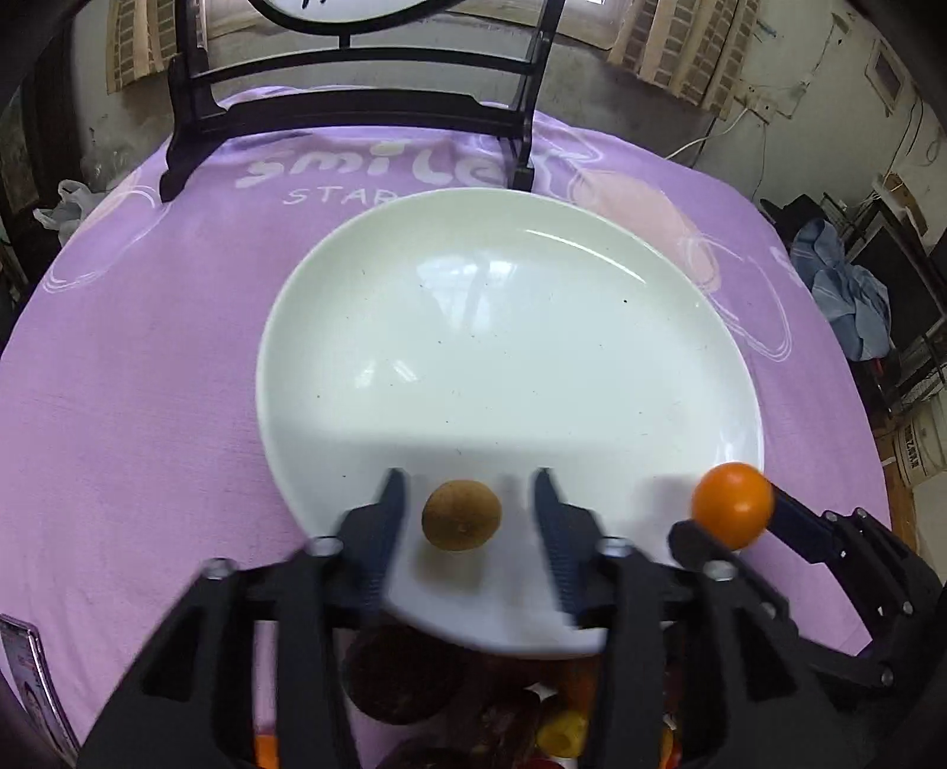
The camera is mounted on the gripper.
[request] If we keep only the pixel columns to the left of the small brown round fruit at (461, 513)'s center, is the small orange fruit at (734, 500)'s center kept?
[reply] no
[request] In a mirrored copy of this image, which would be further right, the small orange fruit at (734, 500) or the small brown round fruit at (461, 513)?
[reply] the small brown round fruit
